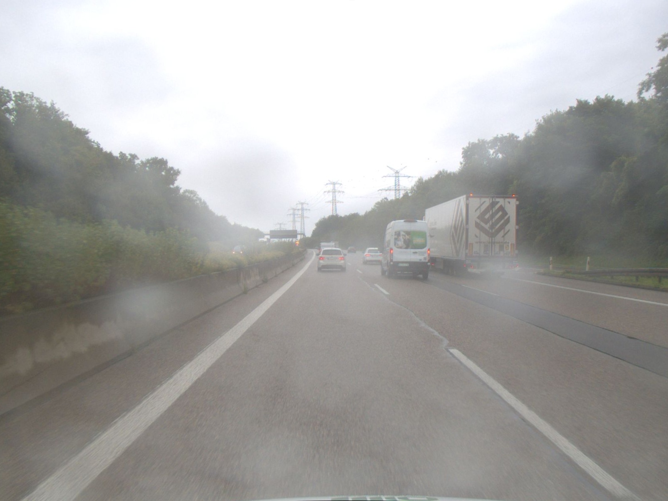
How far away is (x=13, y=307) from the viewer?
6312 mm

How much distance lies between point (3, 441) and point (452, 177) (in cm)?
2808

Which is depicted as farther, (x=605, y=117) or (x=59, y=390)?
(x=605, y=117)

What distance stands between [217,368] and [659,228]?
156ft

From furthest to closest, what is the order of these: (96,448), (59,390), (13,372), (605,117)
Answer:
(605,117) > (59,390) > (13,372) > (96,448)

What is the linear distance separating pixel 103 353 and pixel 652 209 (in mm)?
51301

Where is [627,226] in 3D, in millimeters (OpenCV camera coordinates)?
(23390, -1815, 53185)

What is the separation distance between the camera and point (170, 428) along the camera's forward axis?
574 centimetres

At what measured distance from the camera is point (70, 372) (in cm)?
737

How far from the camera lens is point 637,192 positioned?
172 feet

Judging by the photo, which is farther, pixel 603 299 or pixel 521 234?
pixel 521 234

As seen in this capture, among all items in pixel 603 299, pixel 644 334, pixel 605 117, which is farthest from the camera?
pixel 605 117

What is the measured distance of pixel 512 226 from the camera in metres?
31.9

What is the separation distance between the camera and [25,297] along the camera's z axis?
697 centimetres

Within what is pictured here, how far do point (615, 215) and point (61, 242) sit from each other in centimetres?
5822

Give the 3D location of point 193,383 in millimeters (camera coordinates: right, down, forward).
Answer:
(-1592, 1438, 7703)

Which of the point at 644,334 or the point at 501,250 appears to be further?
the point at 501,250

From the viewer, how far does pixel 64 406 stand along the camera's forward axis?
6485 millimetres

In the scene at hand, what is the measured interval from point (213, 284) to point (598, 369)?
10.5 metres

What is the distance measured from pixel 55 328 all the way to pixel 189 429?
2.51 meters

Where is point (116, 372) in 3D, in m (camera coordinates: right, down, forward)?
(-2.67, 1.43, 8.36)

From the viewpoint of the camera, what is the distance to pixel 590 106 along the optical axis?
202 ft

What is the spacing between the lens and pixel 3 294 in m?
6.10
